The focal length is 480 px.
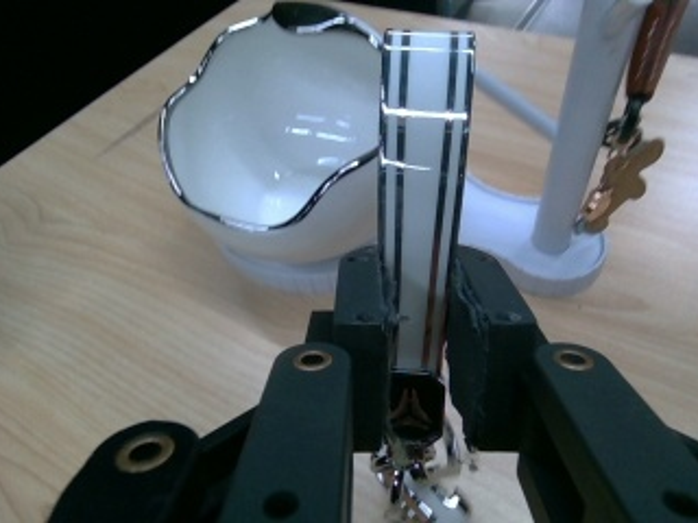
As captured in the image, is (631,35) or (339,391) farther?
(631,35)

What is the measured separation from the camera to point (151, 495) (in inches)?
2.07

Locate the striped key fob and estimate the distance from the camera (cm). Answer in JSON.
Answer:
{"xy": [428, 164], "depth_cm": 8.3}

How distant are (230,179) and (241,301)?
0.239ft

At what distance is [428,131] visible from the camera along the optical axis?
82 millimetres

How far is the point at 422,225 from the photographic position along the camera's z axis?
0.09m

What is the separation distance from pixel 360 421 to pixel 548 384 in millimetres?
31

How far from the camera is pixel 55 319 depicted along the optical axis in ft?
0.95

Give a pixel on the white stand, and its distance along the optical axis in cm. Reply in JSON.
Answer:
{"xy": [579, 131], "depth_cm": 19.0}

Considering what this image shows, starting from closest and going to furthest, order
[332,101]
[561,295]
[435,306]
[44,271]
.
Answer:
[435,306]
[561,295]
[332,101]
[44,271]

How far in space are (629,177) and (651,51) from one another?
0.231 ft

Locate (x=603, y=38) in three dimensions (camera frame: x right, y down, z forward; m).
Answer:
(0.088, -0.078, 0.158)

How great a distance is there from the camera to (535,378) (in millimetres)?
70

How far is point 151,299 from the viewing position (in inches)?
11.34

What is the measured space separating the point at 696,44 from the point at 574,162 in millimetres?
1657

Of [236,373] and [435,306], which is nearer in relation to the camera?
[435,306]

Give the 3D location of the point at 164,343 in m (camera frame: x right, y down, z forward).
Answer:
(-0.101, 0.045, 0.267)

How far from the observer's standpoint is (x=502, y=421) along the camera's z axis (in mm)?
78

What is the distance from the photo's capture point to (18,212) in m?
0.36
